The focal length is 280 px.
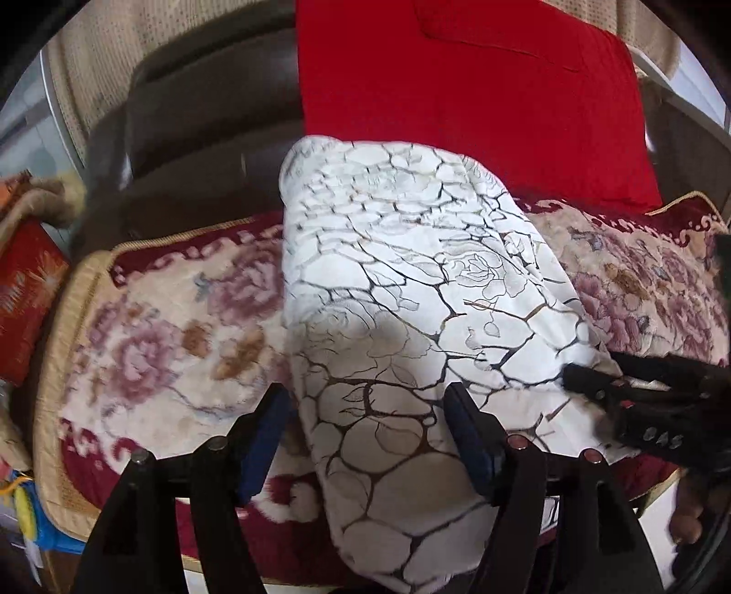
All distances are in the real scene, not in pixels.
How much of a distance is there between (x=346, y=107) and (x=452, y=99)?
18.6cm

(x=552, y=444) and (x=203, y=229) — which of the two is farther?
(x=203, y=229)

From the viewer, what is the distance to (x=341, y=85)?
356 millimetres

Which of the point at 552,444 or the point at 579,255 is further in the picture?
the point at 579,255

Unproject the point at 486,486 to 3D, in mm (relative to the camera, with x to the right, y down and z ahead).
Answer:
(37, 52, 67)

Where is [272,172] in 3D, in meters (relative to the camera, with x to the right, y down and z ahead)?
(-0.154, -0.237, 0.410)

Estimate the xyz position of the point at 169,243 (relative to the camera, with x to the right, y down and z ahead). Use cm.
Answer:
(-37.5, -13.6, 43.5)

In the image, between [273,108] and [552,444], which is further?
[273,108]

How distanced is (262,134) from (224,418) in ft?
1.457

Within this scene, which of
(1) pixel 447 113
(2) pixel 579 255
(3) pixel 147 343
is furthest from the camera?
(1) pixel 447 113

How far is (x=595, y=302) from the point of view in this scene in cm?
19.8

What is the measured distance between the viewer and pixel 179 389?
0.248 metres

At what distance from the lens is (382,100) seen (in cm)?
37.0

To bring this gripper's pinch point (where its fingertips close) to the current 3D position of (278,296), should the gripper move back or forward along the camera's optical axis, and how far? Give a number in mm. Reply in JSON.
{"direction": "forward", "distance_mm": 166}

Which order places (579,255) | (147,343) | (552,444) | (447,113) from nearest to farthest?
(552,444) → (579,255) → (147,343) → (447,113)

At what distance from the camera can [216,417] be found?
225mm

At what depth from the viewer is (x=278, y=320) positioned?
0.277m

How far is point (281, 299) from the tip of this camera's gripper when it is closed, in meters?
0.192

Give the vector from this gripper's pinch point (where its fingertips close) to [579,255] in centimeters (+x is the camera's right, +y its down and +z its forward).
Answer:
(22.8, -9.7, 9.6)

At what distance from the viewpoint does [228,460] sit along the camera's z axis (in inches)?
2.71

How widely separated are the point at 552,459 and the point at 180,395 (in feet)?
1.030

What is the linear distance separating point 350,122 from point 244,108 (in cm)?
21.3

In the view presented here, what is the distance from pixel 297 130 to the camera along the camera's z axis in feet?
1.272

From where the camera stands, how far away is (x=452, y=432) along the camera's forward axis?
0.320 feet

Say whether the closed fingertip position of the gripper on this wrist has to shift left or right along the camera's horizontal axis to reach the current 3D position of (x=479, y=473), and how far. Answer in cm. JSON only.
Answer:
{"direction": "right", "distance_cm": 3.7}

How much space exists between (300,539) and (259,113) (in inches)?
24.02

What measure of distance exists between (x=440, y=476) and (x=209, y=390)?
241 mm
